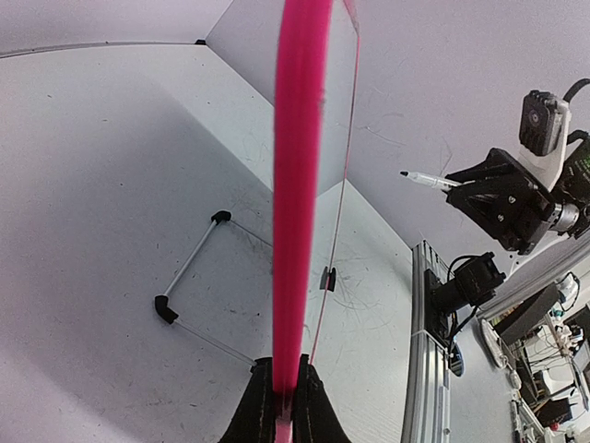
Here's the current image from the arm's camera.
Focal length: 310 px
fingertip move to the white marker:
Right 125 millimetres, up 8 millimetres and forward 165 millimetres.
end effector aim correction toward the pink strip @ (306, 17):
Right 2 millimetres and up 95 millimetres.
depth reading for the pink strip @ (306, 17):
36 millimetres.
